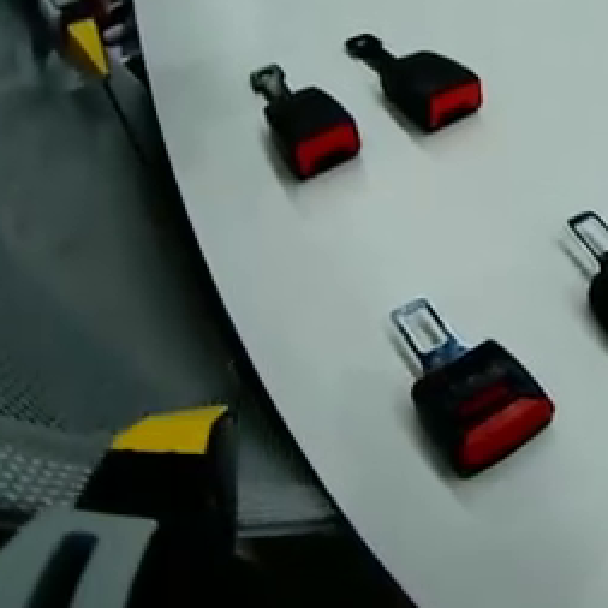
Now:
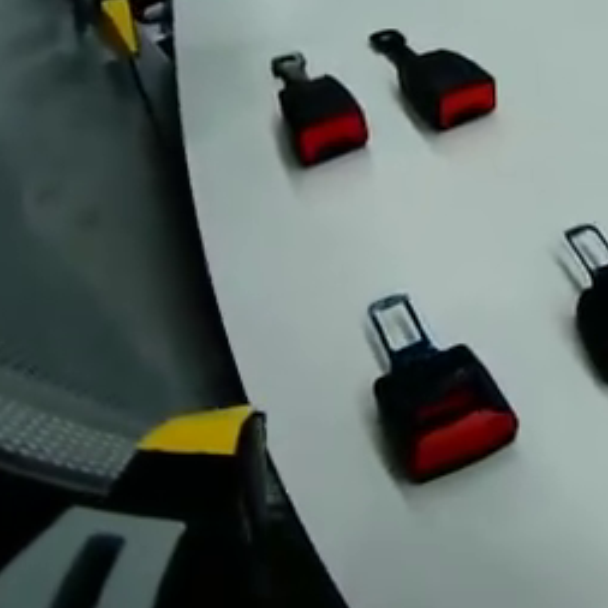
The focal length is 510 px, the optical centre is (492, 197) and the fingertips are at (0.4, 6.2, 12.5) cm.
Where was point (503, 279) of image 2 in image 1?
[512, 272]
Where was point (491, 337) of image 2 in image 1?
[510, 328]
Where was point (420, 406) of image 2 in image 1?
[461, 405]
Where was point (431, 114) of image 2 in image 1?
[419, 116]
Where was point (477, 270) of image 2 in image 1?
[487, 266]
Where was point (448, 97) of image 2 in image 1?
[435, 99]
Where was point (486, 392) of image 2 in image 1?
[521, 383]
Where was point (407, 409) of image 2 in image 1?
[449, 410]
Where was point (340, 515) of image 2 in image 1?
[395, 520]
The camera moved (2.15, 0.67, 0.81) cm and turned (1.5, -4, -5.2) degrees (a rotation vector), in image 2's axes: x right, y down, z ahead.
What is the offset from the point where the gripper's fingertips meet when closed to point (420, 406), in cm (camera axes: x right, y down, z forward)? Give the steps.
In image 1: (461, 405)
Lens distortion: noticeable, but triangulation still works here
With the camera's turn undone = (461, 405) rotated by (-1.5, 4, 5.2) degrees = (477, 418)
Parallax in x = 477 - 420 = 57 px
Pixels from centre = 477 - 492 = -15 px
Depth = (focal length · move right - pixels from centre · move ahead) / parallax = (510 · 2.15 - (-15) · 0.81) / 57 = (1096.5 - (-12.15)) / 57 = 1108.65 / 57 = 19.5 cm
Right of the camera ≈ -2.9 cm
Down from the camera ≈ 8.6 cm
From the fingertips = (right, down, depth) - fingertips = (-2.9, 8.6, 19.5) - (0.4, 6.2, 12.5) = (-3.3, 2.4, 7.0) cm
Between the fingers? no
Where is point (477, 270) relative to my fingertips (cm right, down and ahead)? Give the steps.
In image 1: (487, 266)
Lens distortion: small
With the camera's turn undone = (487, 266) rotated by (-1.5, 4, 5.2) degrees = (516, 281)
Parallax in x = 516 - 477 = 39 px
Pixels from centre = 516 - 492 = 24 px
Depth = (focal length · move right - pixels from centre · move ahead) / parallax = (510 · 2.15 - 24 · 0.81) / 39 = (1096.5 - 19.44) / 39 = 1077.06 / 39 = 27.6 cm
Right of the camera = (x - centre x) · depth / focal length = (477 - 492) · 27.6 / 510 = -0.8 cm
Down from the camera = (y - centre y) · depth / focal length = (270 - 197) · 27.6 / 510 = 4.0 cm
From the fingertips = (right, down, depth) - fingertips = (-0.8, 4.0, 27.6) - (0.4, 6.2, 12.5) = (-1.2, -2.2, 15.1) cm
Between the fingers? no
